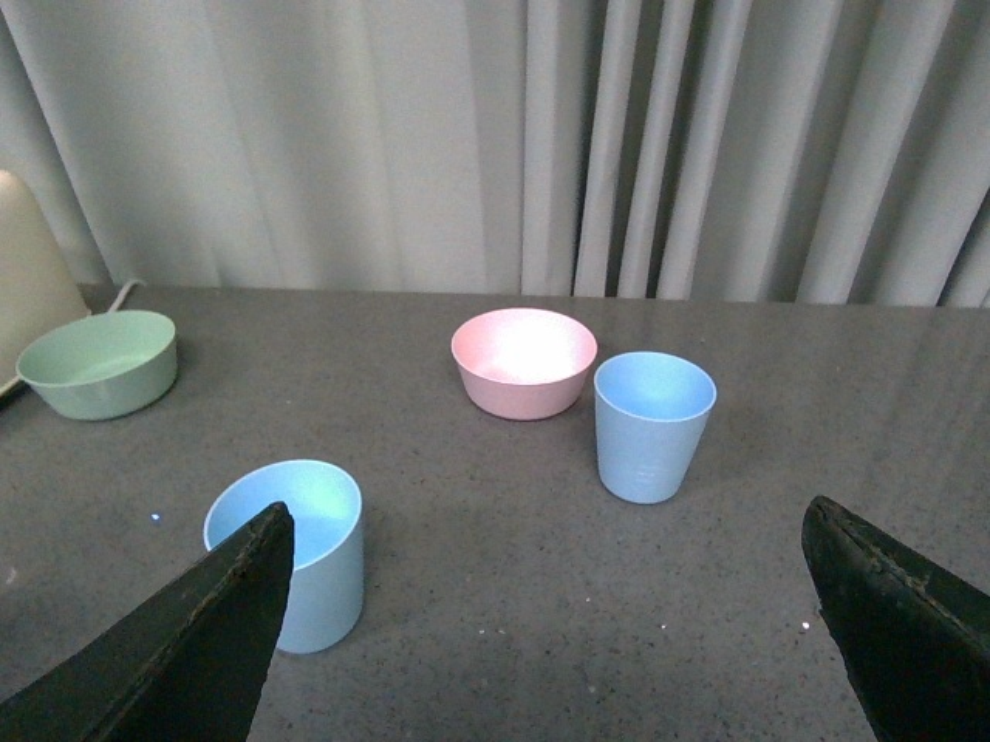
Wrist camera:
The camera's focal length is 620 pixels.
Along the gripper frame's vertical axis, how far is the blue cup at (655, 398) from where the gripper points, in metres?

0.160 meters down

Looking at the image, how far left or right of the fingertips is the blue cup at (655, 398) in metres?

0.104 meters to the right

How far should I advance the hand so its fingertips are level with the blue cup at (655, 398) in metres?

0.295 meters

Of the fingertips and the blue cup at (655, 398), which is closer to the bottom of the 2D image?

the fingertips

